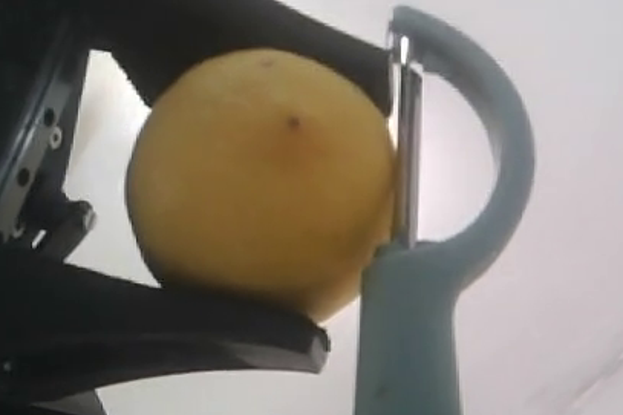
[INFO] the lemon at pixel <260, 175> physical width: 5.1 cm
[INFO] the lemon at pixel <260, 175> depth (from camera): 13.9 cm
